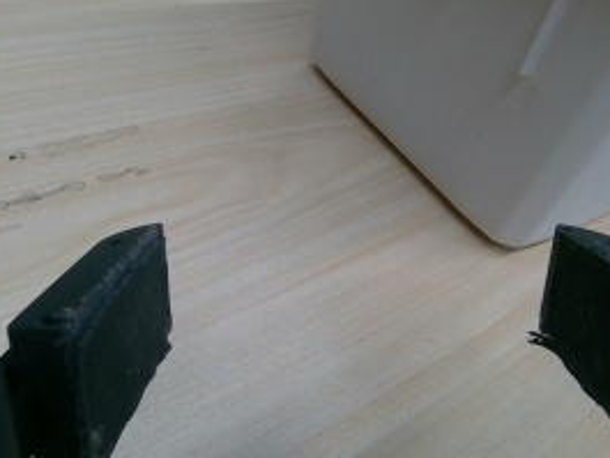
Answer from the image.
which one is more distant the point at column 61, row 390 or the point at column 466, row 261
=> point at column 466, row 261
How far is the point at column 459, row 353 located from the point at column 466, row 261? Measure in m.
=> 0.044
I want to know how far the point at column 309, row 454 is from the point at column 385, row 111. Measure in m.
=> 0.158
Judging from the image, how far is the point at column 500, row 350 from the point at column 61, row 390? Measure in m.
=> 0.151
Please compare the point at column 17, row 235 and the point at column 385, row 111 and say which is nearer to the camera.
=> point at column 17, row 235
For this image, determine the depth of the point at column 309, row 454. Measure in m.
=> 0.141
